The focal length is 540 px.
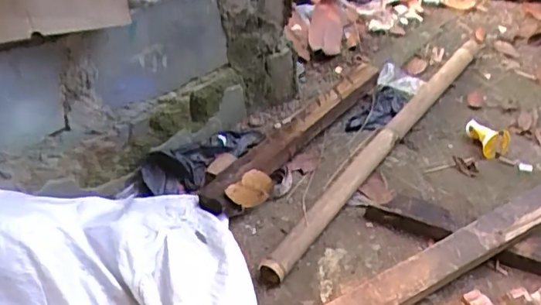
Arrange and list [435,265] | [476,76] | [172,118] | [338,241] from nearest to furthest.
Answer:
1. [435,265]
2. [338,241]
3. [172,118]
4. [476,76]

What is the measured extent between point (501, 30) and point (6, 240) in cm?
166.8

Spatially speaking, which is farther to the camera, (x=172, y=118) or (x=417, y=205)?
(x=172, y=118)

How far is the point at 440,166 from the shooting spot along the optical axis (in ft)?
4.215

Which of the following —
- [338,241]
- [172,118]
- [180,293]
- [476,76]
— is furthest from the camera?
[476,76]

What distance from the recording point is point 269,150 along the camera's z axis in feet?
3.996

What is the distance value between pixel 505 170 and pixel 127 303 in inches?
35.60

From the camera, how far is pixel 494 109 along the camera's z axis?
1.464m

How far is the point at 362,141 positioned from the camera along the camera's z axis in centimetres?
131.5

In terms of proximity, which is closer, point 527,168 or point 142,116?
point 142,116

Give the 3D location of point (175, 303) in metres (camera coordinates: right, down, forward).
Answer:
(-0.149, 0.235, 0.838)

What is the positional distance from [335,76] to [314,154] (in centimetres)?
40.9

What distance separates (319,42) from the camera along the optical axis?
6.136ft

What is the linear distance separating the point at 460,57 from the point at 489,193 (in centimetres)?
53.3

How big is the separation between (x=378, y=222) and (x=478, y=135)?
0.398 metres

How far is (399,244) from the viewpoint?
1.078 meters

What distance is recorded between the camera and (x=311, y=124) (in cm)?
130.0

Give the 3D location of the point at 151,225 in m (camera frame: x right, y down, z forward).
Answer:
(-0.206, 0.126, 0.926)

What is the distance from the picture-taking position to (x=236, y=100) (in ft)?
4.204

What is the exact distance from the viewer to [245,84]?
1362 millimetres

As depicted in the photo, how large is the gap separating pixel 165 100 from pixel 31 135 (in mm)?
310

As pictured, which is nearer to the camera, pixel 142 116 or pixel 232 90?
pixel 142 116

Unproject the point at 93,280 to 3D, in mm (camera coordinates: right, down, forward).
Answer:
(-274, 197, 828)
